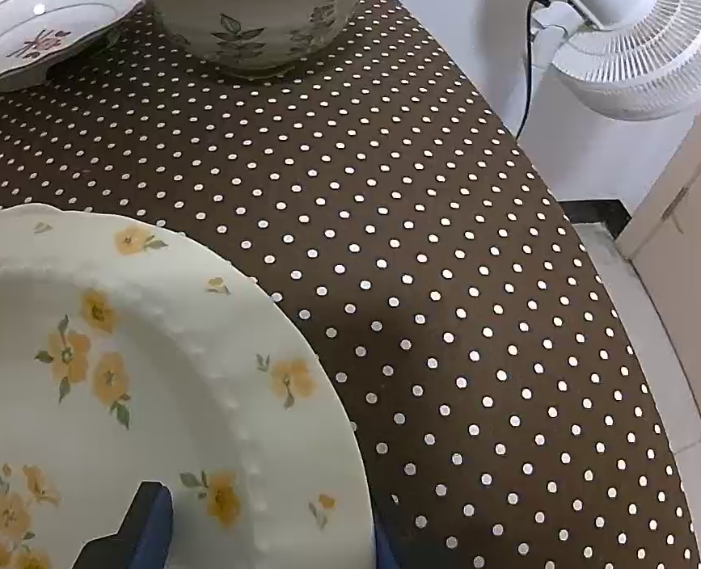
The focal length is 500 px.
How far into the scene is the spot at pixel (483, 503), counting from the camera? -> 14.2 cm
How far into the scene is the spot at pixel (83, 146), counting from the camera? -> 21.3 cm
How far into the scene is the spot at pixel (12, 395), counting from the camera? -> 12.3 cm
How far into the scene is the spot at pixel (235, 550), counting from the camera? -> 9.6 cm
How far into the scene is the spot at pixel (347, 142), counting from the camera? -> 22.5 cm
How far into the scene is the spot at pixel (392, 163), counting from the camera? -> 22.0 cm
